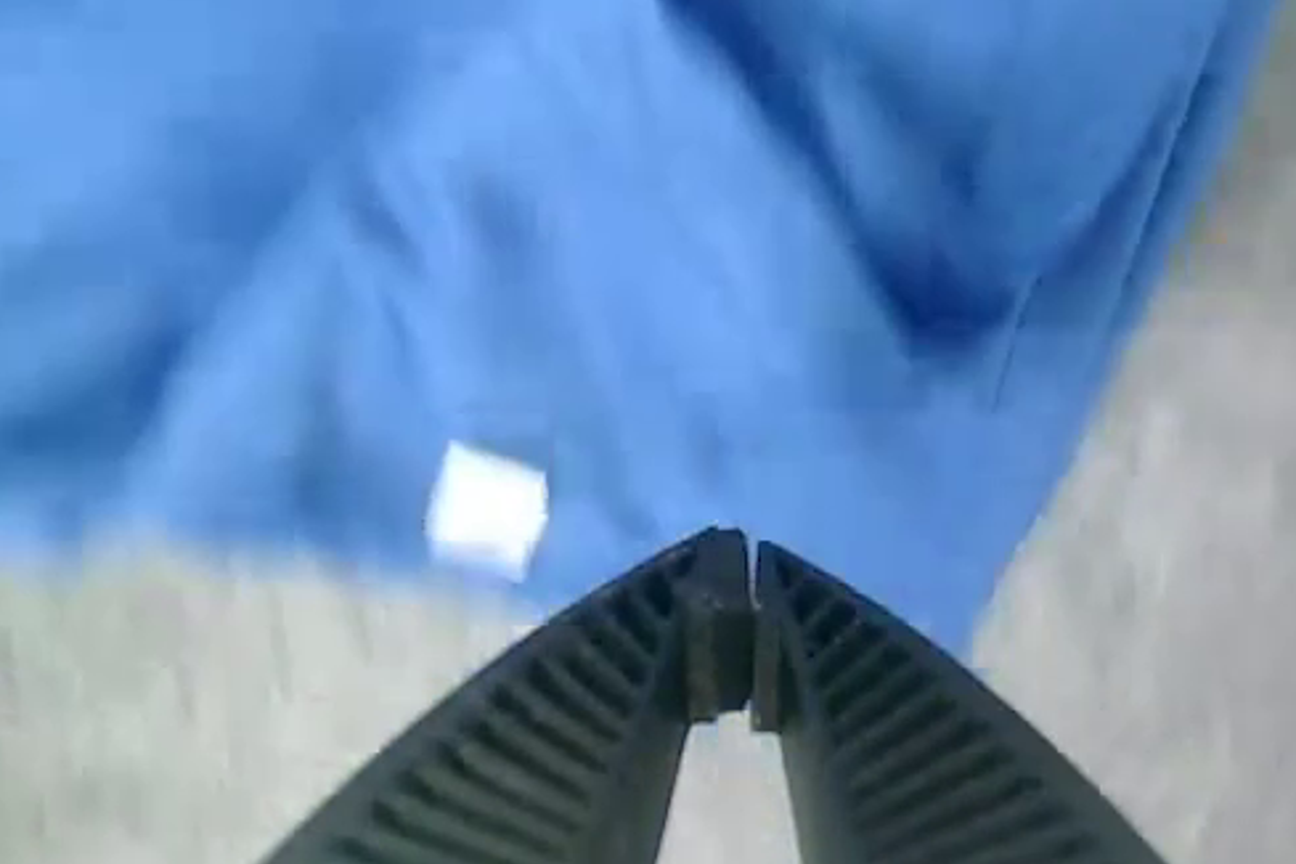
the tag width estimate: 17 millimeters
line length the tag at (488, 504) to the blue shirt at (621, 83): 66 millimeters
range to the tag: 179 millimeters
